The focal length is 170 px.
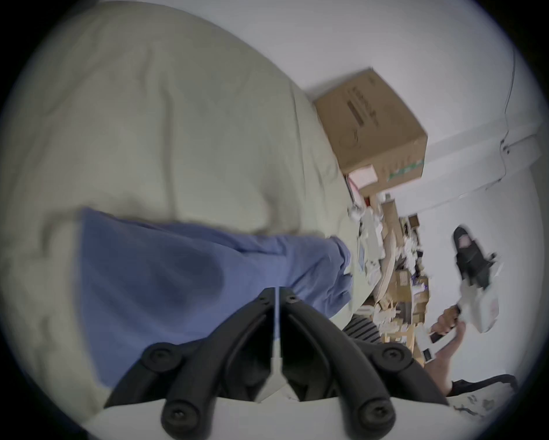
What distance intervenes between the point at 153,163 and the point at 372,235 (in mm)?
912

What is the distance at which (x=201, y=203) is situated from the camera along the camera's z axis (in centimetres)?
17.6

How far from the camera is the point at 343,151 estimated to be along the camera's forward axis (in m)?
0.771

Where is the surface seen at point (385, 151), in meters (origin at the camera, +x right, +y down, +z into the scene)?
(0.523, -0.323, 0.622)

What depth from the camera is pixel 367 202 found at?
3.707ft

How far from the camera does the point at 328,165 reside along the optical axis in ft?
1.979

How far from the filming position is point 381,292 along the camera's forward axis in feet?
3.193

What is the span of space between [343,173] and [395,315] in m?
0.898

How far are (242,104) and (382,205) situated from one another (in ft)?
5.828

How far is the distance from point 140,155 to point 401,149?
0.918 metres

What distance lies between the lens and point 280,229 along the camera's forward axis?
270 mm

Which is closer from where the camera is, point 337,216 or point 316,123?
point 337,216

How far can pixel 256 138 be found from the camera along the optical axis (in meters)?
0.293

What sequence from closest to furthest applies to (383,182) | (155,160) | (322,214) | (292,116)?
(155,160) < (322,214) < (292,116) < (383,182)

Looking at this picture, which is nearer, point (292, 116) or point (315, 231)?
point (315, 231)

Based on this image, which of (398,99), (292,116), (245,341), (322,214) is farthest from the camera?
(398,99)

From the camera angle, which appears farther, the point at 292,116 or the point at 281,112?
the point at 292,116

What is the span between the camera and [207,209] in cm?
18.0

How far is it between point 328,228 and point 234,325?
1.286 ft

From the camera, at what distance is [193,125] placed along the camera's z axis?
19.0 cm

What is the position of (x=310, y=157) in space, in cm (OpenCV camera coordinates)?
(11.0, -19.3, 47.7)

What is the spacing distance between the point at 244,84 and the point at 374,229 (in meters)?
0.846

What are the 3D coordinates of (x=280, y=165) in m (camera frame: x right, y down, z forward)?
(0.011, -0.112, 0.327)
